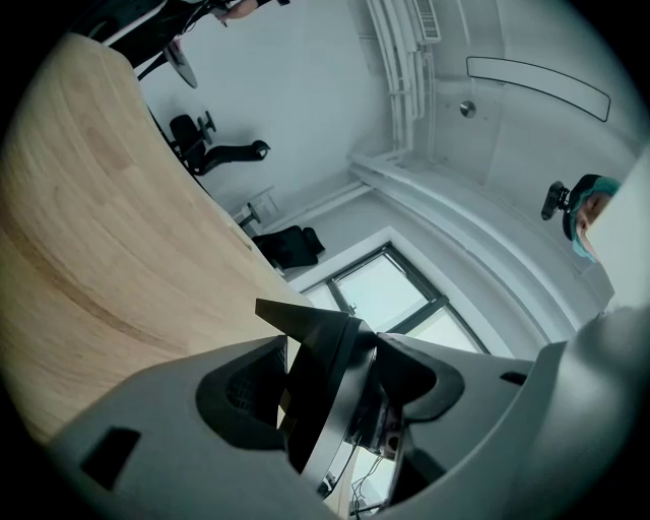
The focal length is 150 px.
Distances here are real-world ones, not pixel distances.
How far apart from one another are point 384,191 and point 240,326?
1.97 m

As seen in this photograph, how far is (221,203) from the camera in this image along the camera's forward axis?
1716 mm

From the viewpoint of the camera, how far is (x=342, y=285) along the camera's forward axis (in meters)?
1.87

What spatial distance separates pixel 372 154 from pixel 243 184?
1979 millimetres

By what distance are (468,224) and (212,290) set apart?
166.2 cm

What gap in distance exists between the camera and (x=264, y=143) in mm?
1353

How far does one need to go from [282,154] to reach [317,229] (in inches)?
42.24

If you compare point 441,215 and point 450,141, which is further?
point 450,141

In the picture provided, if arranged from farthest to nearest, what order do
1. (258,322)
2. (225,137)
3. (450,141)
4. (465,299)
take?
1. (450,141)
2. (225,137)
3. (465,299)
4. (258,322)

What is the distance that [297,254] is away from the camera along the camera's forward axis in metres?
1.62

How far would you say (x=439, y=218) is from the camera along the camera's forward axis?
4.005ft

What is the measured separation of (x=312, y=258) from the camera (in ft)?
5.50

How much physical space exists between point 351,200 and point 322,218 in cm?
53.6

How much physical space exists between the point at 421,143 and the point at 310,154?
68.23 inches

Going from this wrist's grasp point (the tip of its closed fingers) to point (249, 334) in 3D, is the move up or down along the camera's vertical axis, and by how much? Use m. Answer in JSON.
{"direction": "down", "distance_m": 0.095}

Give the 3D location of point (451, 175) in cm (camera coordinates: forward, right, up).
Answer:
(176.2, 180.0, 127.5)

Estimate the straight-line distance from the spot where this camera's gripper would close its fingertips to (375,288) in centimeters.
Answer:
171.3

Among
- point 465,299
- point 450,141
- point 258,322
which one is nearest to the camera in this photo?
point 258,322

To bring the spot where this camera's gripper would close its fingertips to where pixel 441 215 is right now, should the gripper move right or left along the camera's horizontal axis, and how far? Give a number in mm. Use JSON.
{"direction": "right", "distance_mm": 1002}

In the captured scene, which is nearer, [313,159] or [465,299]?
[465,299]

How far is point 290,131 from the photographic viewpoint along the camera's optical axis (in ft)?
4.98

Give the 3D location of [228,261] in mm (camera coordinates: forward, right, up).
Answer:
(338, -249, -1)

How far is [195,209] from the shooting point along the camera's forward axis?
0.935 ft

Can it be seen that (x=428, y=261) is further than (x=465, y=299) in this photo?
Yes

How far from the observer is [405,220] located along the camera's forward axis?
1.72 meters

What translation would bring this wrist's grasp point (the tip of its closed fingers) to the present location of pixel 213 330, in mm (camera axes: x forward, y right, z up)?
(85, -188, -55)

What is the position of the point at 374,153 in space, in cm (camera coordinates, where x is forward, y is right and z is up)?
(215.0, 71.6, 173.3)
